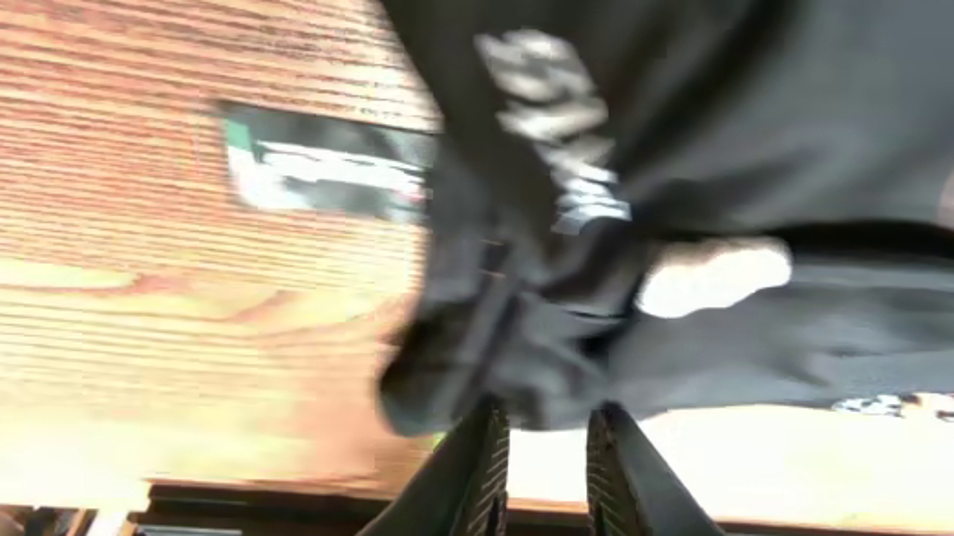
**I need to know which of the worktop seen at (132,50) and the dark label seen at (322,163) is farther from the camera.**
the dark label

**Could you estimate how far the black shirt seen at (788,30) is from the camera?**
~10.4 cm

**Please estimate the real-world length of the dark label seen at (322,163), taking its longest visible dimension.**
~4.3 cm

